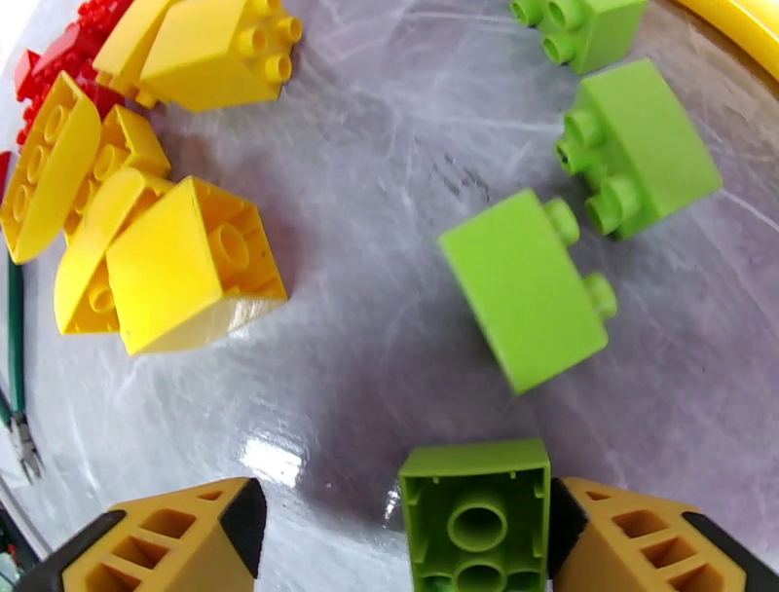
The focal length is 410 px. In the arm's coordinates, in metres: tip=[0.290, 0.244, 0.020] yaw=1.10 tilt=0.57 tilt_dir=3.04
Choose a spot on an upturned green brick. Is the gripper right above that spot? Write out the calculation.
Upturned green brick: pixel (477, 516)
Spot straight below the gripper: (408, 503)
Gap right in the picture ≈ 0.017 m
Gap up in the picture ≈ 0.001 m
Picture right, in the arm's axes = (cos(yaw), sin(yaw)) = (cos(1.10), sin(1.10)) = (0.454, 0.891)
Picture up, in the arm's axes = (-sin(yaw), cos(yaw)) = (-0.891, 0.454)
Move = gap right × picture right + gap up × picture up = 0.017 × (0.454, 0.891) + 0.001 × (-0.891, 0.454) = (0.007, 0.016) m
Goal = tip + move = (0.290, 0.244) + (0.007, 0.016) = (0.297, 0.260) m
Distance to move = √(0.007² + 0.016²) = 0.017 m
Lined up (within 0.02 m)? 0.017 < 0.02, so yes
